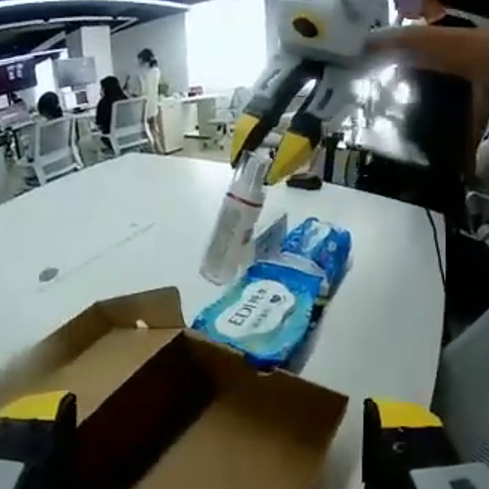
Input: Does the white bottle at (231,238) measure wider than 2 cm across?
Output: yes
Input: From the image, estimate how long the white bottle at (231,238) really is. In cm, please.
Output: 11.9 cm
